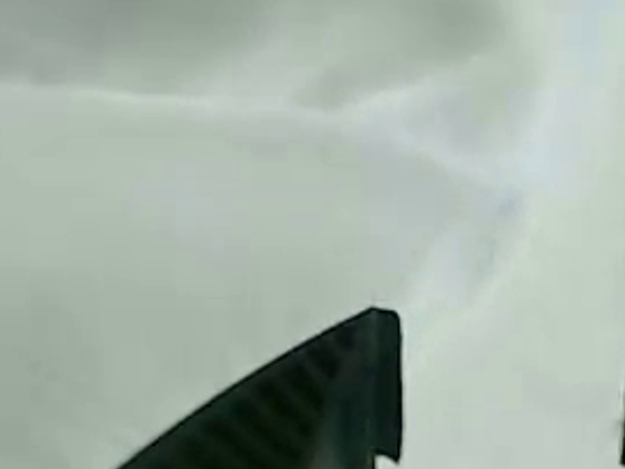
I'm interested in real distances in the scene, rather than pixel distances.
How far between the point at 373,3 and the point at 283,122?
2.7 centimetres

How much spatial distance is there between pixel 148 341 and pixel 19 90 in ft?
0.17

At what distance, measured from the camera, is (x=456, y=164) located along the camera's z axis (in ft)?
0.61

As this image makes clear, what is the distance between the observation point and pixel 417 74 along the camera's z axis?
181 millimetres

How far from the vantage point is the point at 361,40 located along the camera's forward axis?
179 millimetres

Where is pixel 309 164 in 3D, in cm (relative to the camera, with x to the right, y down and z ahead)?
(-0.1, -1.3, 18.9)

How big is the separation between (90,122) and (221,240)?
1.24 inches

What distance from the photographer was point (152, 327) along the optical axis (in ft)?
0.68

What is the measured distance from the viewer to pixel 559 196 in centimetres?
18.7

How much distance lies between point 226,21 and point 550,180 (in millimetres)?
64

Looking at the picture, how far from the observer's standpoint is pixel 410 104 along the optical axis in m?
0.18

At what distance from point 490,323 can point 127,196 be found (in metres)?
0.07

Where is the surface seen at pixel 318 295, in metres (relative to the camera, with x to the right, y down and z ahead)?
(0.001, 0.012, 0.200)

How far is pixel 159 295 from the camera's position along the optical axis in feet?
0.67

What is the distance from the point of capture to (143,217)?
0.645ft

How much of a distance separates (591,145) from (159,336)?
0.09 metres

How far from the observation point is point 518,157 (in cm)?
18.5

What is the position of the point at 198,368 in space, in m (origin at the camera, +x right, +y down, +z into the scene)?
(-0.022, 0.026, 0.208)
